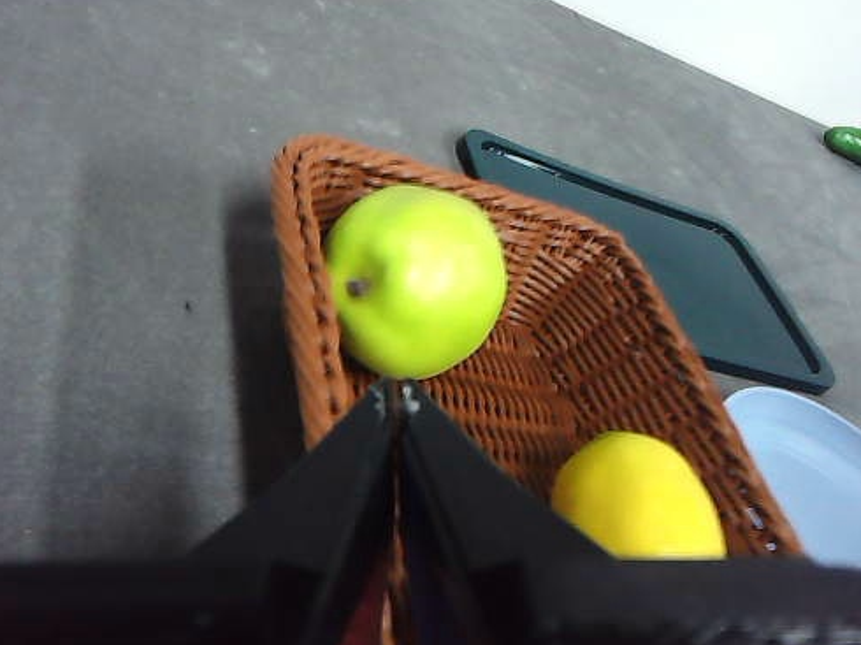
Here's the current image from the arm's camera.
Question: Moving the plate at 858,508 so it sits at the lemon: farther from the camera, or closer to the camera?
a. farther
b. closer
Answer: b.

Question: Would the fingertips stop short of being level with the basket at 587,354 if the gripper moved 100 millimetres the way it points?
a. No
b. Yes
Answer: b.

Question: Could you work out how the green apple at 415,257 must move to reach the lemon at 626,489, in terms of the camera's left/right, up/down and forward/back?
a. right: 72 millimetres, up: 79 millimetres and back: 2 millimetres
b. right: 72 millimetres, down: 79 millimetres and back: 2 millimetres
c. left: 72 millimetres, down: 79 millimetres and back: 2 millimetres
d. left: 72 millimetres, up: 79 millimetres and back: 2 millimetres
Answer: b.

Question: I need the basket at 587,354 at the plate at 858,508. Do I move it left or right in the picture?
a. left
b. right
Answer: b.

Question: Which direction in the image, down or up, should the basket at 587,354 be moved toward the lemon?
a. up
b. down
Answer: b.

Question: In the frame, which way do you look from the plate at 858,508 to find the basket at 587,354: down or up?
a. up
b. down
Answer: a.

